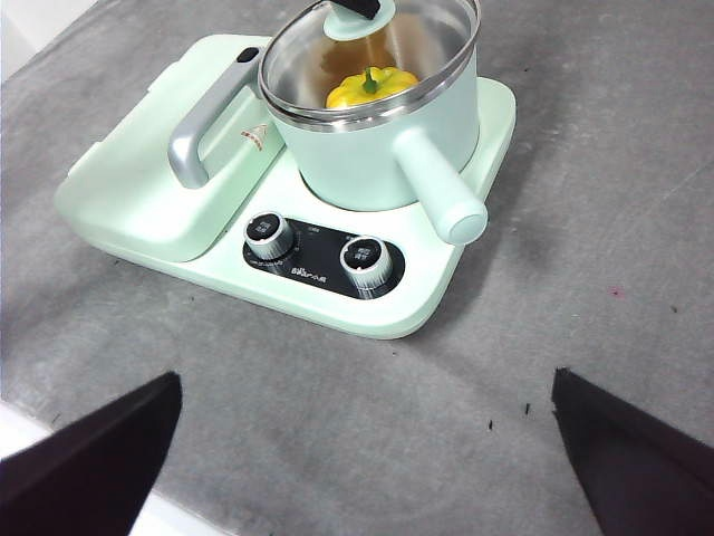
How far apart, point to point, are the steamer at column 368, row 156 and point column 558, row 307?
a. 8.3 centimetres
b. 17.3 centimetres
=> b.
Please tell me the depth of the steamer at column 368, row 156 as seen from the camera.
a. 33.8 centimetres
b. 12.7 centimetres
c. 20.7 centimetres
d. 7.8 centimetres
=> a.
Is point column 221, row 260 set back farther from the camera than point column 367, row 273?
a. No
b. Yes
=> b.
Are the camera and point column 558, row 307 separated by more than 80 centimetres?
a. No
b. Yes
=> a.
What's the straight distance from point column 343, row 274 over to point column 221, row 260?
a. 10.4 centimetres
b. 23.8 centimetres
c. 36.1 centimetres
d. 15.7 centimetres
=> a.
